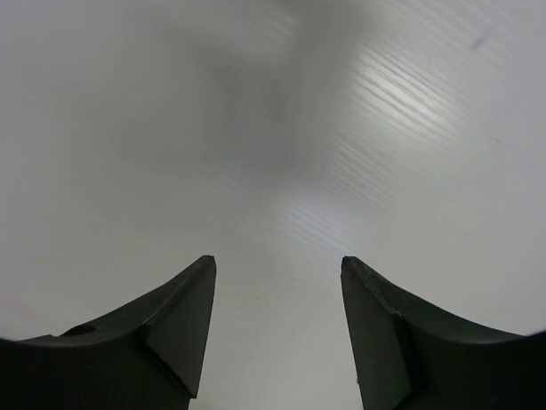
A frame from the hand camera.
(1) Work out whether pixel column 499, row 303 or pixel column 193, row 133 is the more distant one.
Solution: Pixel column 499, row 303 is the farther one.
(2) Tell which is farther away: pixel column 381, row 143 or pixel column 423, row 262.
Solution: Looks like pixel column 423, row 262.
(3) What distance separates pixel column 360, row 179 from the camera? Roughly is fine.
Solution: Maybe 22 centimeters.
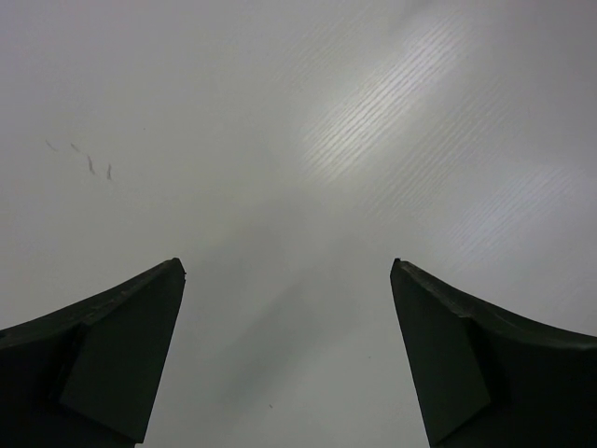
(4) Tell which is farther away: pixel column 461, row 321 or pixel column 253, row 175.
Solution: Looks like pixel column 253, row 175.
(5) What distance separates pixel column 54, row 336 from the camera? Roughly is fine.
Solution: Maybe 8 centimeters.
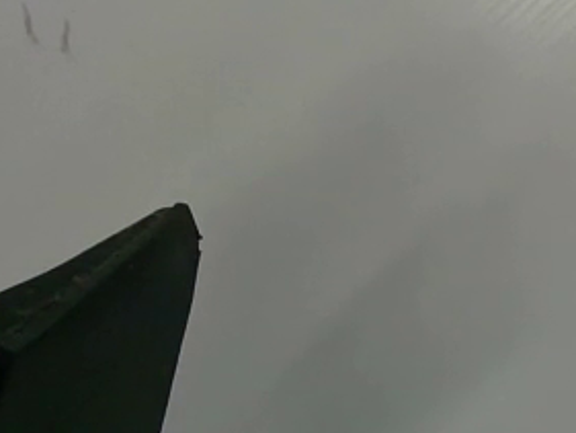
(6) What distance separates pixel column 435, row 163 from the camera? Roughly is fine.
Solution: Maybe 33 centimeters.
